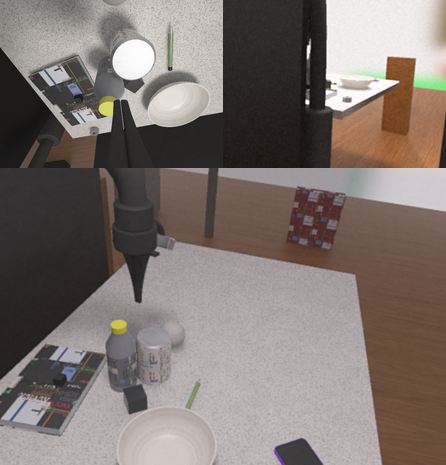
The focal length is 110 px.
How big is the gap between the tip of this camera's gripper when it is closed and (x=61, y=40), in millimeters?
230

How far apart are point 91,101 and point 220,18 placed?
1.204ft

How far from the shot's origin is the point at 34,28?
248mm

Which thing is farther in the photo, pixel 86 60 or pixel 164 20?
pixel 86 60

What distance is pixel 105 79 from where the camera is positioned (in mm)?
188

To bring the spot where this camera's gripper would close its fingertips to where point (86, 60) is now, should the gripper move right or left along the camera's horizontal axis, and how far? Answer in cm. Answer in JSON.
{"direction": "left", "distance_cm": 7.5}

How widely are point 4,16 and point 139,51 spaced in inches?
11.58

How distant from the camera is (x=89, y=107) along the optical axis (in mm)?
351

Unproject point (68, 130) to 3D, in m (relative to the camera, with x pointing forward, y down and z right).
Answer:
(0.447, 0.188, -0.176)

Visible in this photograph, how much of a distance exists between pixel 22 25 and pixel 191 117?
517 millimetres

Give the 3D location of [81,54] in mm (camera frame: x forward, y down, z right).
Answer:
(280, -75, -76)

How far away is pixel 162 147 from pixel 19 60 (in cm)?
73.9

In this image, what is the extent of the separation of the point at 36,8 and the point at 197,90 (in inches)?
17.35

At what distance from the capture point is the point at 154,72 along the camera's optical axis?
0.31 metres

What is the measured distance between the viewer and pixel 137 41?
160 millimetres

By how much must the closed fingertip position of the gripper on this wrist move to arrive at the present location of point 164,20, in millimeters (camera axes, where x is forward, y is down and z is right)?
(128, -156, 107)

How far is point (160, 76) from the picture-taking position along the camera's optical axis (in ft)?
1.03

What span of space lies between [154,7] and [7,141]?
2.125 feet

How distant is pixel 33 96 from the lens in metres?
0.58

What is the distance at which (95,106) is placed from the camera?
0.35m

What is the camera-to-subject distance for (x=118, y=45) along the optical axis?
0.536 ft

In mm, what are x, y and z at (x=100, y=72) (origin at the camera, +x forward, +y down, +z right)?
(217, -22, -22)
